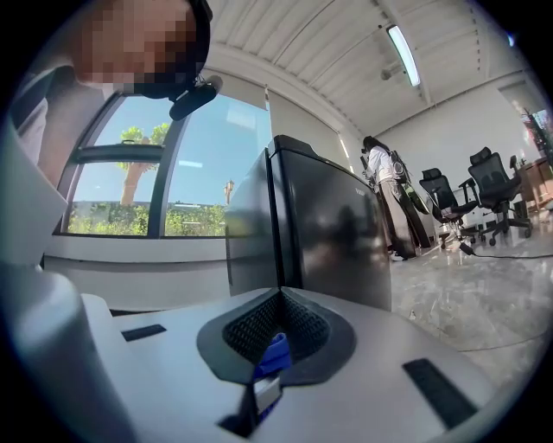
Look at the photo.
Determine whether the fridge at (320,233) is located at a distance greater than 10 cm from the camera. (yes/no) -> yes
Which is farther from the spot the photo was taken from, the person at (382,164) or the surface at (289,258)? Answer in a sentence. -> For the person at (382,164) versus the surface at (289,258), the deeper object is the person at (382,164).
From the camera's viewpoint, is the surface at (300,225) closer in than the surface at (365,121)? (yes/no) -> yes
What's the camera's distance to the surface at (307,119)? Tell me briefly. -> The surface at (307,119) sits 179 cm from the camera.
How much extra depth does the surface at (333,143) have over the surface at (343,280)? Answer in a sentence. -> Subtracting the depth of the surface at (343,280) from that of the surface at (333,143) gives 191 cm.
I want to know how far the surface at (359,170) is from the camera. Answer in a sentence. -> The estimated depth of the surface at (359,170) from the camera is 218 cm.
